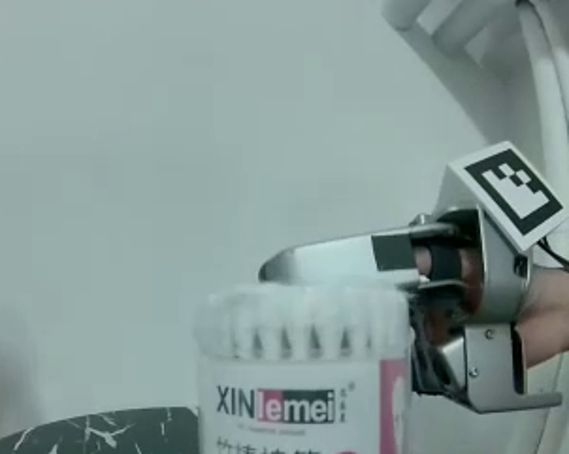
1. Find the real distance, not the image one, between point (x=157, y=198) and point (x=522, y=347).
Around 74.4 cm
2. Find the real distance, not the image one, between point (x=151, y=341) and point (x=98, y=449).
Around 29.1 cm
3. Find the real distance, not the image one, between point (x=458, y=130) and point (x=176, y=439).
Around 121.1 cm
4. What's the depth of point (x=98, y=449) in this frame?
Around 33.5 cm
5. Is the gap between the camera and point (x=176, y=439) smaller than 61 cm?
Yes
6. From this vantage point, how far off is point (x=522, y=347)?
Around 12.6 cm
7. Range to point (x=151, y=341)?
Around 61.3 cm
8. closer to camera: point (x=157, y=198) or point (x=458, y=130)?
Point (x=157, y=198)
